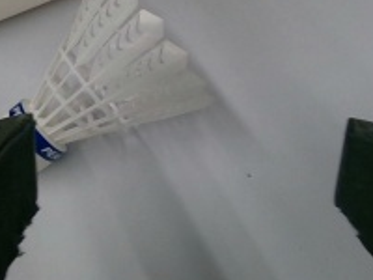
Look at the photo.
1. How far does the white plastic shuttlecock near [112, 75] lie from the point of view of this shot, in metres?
0.133 metres
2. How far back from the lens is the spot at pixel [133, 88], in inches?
5.4 inches
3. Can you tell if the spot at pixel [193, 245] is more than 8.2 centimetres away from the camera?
yes
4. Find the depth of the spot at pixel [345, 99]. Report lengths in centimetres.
17.1 centimetres
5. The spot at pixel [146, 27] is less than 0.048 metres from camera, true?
no
